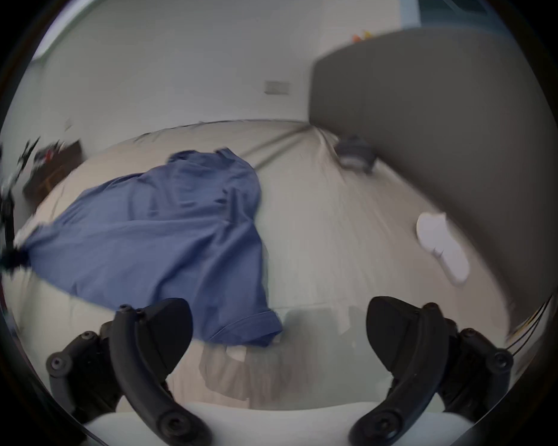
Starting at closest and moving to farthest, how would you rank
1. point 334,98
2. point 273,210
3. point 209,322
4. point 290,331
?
point 290,331 < point 209,322 < point 273,210 < point 334,98

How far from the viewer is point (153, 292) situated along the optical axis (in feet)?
0.514

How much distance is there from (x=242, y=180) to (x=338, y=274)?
214mm

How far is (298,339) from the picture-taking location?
11.8 centimetres

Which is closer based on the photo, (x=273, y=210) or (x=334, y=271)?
(x=334, y=271)

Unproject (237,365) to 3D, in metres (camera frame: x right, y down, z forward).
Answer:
(-0.033, 0.112, 0.100)

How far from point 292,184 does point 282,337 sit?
253mm

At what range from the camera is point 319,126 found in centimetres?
86.9

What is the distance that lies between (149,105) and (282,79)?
1.026m

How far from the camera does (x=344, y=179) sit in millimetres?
339

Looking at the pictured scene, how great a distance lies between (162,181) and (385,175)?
530 mm

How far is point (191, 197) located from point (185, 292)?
0.483ft

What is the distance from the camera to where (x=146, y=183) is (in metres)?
0.277

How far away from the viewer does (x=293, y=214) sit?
24.1 centimetres

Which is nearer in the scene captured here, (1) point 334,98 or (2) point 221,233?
(2) point 221,233

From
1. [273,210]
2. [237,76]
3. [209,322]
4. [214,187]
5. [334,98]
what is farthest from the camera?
[237,76]

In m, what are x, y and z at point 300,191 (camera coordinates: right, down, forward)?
(0.038, -0.056, 0.291)

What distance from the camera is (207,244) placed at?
0.706ft

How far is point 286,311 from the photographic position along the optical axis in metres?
0.138

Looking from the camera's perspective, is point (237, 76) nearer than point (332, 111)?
No

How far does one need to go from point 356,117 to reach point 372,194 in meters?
0.418

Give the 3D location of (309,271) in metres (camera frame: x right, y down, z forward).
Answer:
(0.032, 0.051, 0.170)

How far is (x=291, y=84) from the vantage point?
95.2 centimetres
